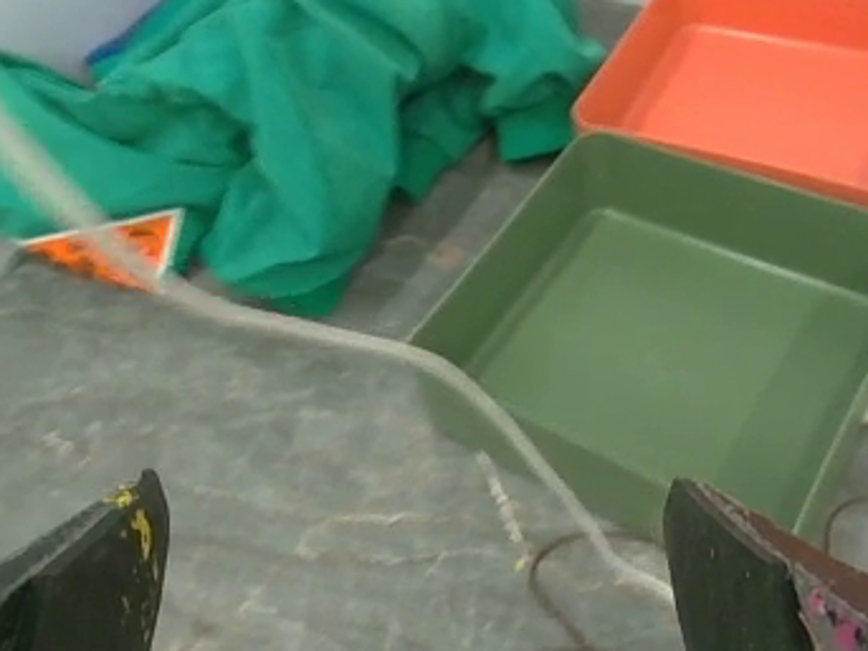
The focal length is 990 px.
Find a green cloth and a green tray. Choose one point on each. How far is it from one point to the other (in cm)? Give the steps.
Green cloth: pixel (345, 39), depth ≈ 51.2 cm
Green tray: pixel (671, 315), depth ≈ 53.0 cm
Offset in the image plane ≈ 22.4 cm
Depth offset = 53.0 - 51.2 = 1.8 cm
Straight-line distance = sqrt(offset in the image plane^2 + depth offset^2) = sqrt(22.4^2 + 1.8^2) = 22.5 cm
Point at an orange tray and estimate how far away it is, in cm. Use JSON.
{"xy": [806, 74], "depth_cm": 62.2}
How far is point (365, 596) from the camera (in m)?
0.466
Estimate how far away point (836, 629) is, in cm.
9.0
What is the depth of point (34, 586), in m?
0.102
